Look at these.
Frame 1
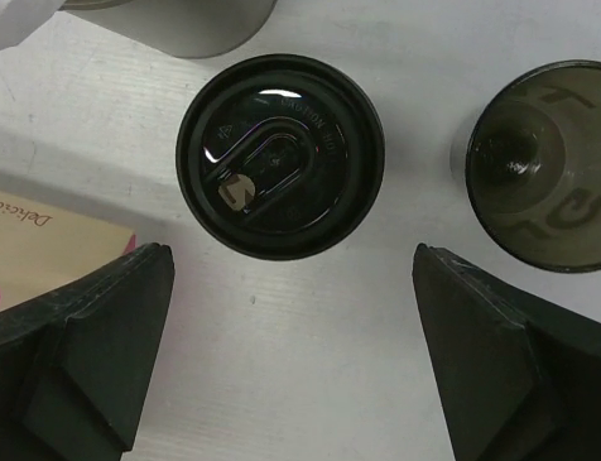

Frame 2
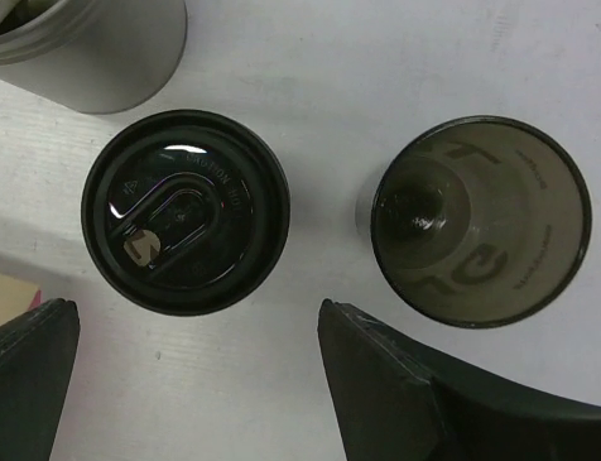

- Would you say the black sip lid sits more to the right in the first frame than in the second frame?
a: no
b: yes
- b
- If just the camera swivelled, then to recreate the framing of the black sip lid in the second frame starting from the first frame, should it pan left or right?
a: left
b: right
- b
